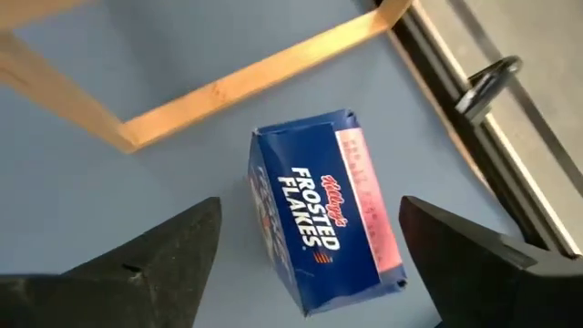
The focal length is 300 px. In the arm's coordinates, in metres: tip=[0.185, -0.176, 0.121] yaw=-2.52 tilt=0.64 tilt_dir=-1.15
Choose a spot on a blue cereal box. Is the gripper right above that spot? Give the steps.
Blue cereal box: pixel (332, 251)
Where the gripper would land: (318, 212)
Gap right in the image ≈ 0.003 m
Gap up in the image ≈ -0.013 m
Image right, in the arm's axes = (cos(yaw), sin(yaw)) = (cos(-2.52), sin(-2.52)) = (-0.813, -0.582)
Image up, in the arm's axes = (-sin(yaw), cos(yaw)) = (0.582, -0.813)
Move = gap right × image right + gap up × image up = 0.003 × (-0.813, -0.582) + (-0.013) × (0.582, -0.813) = (-0.010, 0.009) m
New position = tip + move = (0.185, -0.176) + (-0.010, 0.009) = (0.175, -0.167) m
Length of the move = √((-0.010)² + 0.009²) = 0.013 m
Lined up (within 0.02 m)? 0.013 < 0.02, so yes
